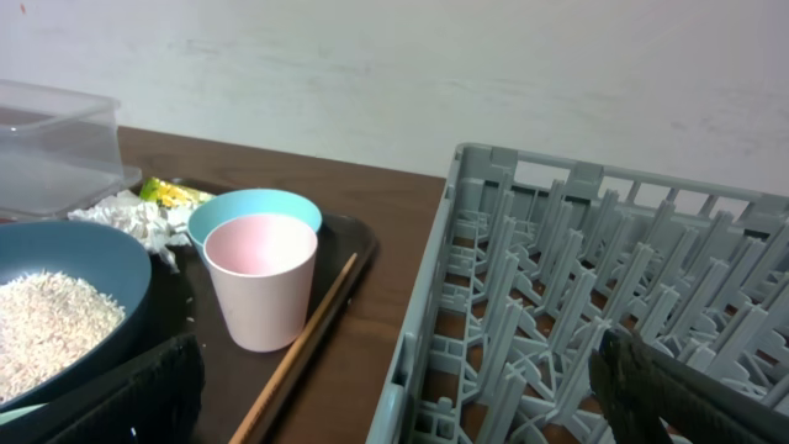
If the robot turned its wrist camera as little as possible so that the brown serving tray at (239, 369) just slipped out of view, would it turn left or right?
Right.
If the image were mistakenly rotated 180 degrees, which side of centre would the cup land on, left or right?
Right.
